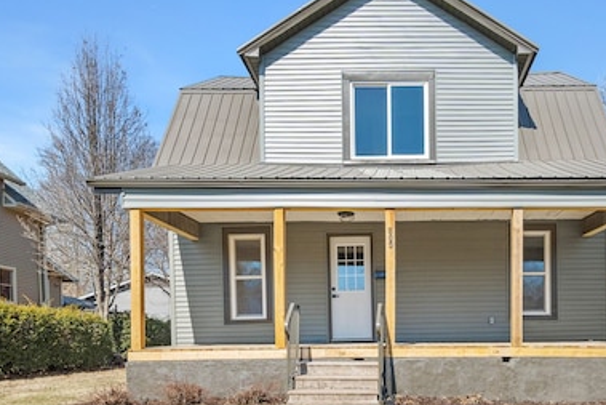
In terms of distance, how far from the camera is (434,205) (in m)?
8.62

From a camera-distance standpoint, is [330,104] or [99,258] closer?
[330,104]

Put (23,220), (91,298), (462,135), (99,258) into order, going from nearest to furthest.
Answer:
1. (462,135)
2. (99,258)
3. (23,220)
4. (91,298)

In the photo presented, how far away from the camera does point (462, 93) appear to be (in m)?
10.5

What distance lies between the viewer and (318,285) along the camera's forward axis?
35.3ft

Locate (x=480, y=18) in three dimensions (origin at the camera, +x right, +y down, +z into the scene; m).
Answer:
(3.28, -3.38, 10.37)

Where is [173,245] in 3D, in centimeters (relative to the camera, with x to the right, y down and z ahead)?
(-240, 82, 1105)

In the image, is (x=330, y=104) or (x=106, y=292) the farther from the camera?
(x=106, y=292)

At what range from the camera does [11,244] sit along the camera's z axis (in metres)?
20.1

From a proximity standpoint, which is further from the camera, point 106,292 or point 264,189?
point 106,292

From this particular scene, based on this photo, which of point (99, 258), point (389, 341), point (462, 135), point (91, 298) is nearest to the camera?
point (389, 341)

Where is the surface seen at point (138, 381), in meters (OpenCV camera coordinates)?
(-2.39, 2.63, 8.56)

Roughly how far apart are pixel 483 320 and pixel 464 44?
523cm

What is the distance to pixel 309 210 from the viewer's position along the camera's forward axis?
8975 millimetres

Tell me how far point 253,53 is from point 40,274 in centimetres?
1473

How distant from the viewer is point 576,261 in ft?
34.3

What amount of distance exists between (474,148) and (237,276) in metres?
5.07

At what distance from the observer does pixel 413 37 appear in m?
10.7

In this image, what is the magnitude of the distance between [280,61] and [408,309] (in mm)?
5215

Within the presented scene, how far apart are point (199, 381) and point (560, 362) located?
534cm

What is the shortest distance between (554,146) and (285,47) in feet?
18.0

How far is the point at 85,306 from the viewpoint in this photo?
85.9 ft

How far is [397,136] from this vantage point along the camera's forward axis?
1049 cm
